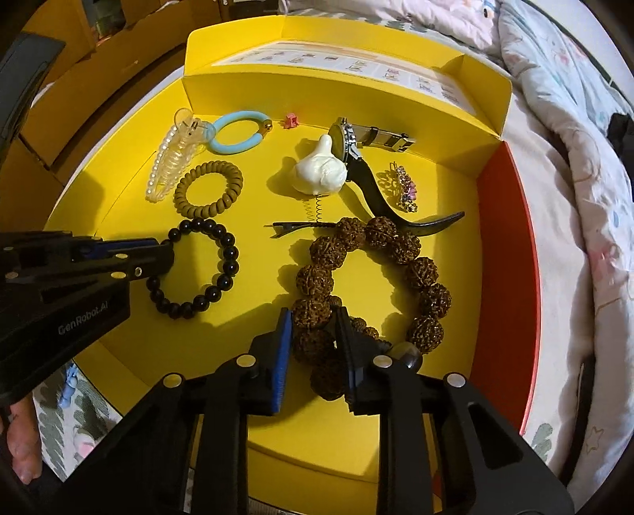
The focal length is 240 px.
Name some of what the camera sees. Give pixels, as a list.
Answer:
- black bracelet (230, 254)

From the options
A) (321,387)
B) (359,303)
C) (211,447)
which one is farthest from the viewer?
(359,303)

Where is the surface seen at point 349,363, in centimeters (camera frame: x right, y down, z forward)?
(1.3, 3.8, 7.8)

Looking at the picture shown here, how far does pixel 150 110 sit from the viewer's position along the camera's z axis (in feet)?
0.56

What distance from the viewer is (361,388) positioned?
6.9 centimetres

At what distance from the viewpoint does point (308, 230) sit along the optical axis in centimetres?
15.3

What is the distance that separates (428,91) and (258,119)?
16.5cm

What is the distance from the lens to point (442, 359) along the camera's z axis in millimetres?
117

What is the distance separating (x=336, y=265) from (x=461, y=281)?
85 millimetres

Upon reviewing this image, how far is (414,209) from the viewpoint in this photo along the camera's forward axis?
159 mm

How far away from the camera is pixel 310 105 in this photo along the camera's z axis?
0.623ft

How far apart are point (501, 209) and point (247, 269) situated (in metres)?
0.18

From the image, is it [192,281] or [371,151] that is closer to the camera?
[192,281]

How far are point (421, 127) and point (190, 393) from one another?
0.23m

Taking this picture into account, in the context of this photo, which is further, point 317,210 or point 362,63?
point 362,63

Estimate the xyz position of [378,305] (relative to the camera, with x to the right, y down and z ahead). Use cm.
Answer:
(3.7, 2.8, 13.2)

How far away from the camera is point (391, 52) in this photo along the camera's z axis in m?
0.28

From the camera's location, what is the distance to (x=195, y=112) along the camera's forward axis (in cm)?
22.7
